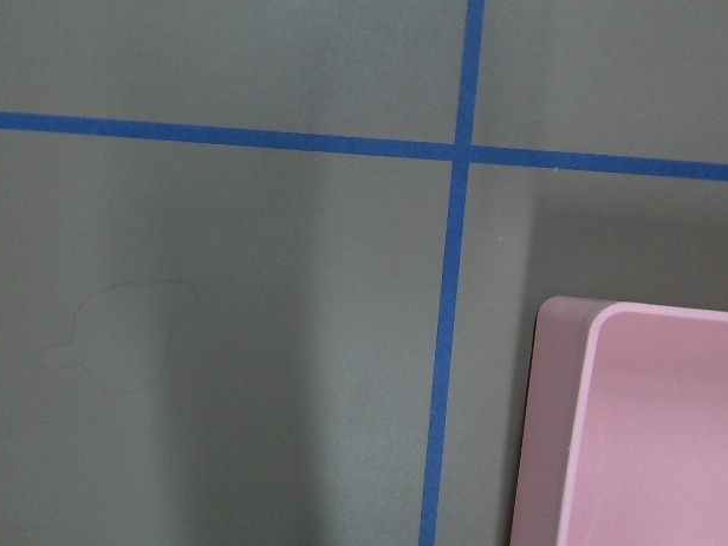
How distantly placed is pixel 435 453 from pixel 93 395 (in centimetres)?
21.6

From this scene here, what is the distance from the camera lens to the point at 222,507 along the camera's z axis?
34.5cm

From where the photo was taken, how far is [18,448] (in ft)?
1.127

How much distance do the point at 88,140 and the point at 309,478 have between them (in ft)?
0.810

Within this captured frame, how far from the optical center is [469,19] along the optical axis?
0.319 metres

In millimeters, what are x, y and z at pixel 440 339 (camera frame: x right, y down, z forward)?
(47, 41, 334)

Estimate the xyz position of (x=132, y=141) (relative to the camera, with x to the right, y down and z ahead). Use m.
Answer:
(-0.139, -0.079, 0.327)

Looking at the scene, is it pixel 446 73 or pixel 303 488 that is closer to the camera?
pixel 446 73

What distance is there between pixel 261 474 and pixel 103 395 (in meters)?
0.110

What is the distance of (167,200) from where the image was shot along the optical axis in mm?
330

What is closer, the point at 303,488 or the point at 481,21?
the point at 481,21

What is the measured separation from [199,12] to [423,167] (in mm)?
161

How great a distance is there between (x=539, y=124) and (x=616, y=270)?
99 millimetres

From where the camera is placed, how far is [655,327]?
0.329 metres

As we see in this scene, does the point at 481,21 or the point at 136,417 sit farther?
the point at 136,417

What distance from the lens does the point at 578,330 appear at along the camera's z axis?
0.251m

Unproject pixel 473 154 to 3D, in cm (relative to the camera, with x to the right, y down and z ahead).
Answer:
(6.5, -7.1, 32.5)

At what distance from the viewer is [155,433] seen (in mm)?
341

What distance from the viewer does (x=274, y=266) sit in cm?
33.2

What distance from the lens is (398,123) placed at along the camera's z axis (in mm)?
324

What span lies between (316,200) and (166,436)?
17.5cm
